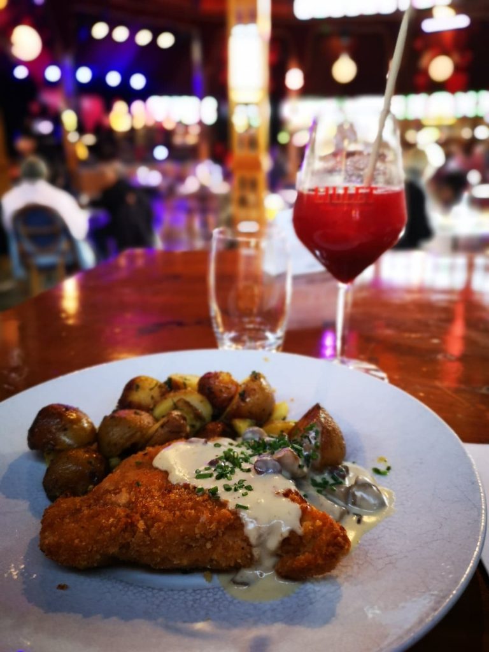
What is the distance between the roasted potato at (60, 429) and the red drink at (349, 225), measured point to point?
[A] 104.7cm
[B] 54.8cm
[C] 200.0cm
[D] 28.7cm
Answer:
[D]
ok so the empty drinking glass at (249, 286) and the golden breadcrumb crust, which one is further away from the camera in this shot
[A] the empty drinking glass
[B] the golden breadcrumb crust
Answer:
[A]
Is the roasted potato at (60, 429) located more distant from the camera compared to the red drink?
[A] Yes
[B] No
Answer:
[B]
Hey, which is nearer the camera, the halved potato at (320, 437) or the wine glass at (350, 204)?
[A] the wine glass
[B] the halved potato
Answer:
[B]
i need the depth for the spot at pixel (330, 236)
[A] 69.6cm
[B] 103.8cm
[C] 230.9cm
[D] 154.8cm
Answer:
[A]
